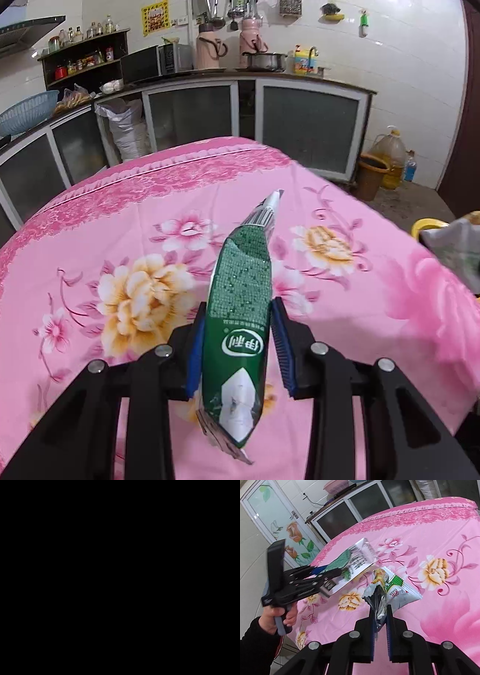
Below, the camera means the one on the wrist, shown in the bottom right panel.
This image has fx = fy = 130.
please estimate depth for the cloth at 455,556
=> 25.8 cm
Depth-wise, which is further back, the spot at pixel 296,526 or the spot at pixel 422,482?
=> the spot at pixel 296,526
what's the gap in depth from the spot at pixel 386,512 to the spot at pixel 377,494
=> 73.2 cm
